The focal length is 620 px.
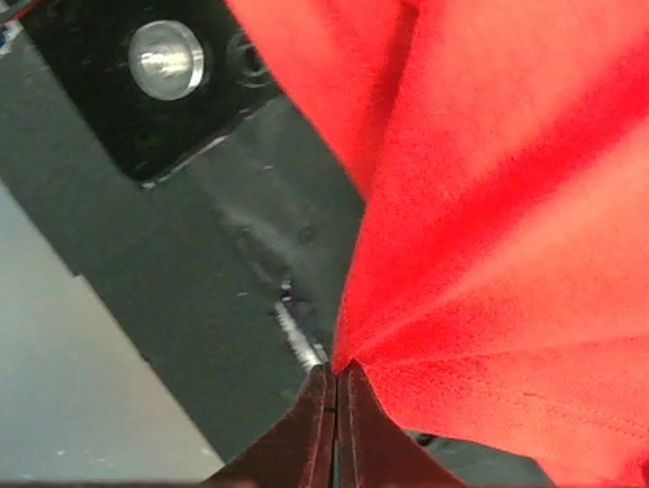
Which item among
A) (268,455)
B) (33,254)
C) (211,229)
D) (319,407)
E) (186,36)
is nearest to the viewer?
(268,455)

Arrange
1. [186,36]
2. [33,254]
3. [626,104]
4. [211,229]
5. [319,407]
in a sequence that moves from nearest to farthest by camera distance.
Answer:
[319,407] < [626,104] < [186,36] < [211,229] < [33,254]

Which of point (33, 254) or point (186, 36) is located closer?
point (186, 36)

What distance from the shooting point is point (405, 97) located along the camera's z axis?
15.2cm

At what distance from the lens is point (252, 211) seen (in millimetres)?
182

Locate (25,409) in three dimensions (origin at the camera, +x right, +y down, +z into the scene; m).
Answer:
(-0.116, 0.064, 0.236)

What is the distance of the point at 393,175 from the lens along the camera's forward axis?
15.5 cm

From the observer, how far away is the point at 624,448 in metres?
0.164

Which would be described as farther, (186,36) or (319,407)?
(186,36)

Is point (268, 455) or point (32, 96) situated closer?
point (268, 455)

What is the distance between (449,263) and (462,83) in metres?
0.043

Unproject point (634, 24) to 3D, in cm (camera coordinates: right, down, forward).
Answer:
(6.8, -4.8, 13.6)

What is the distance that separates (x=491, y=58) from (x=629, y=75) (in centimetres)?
3.1

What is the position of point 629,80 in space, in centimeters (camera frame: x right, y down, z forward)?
(6.8, -3.6, 13.8)

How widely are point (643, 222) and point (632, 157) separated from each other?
1.7 cm

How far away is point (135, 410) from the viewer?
0.719 feet

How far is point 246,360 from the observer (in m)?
0.198

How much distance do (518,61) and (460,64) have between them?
0.043 ft

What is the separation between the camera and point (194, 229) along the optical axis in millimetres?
189

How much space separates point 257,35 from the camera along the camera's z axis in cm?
16.0

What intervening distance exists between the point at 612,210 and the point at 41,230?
173mm

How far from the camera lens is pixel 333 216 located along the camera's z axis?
0.176 meters

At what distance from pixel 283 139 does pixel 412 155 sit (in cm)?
3.9
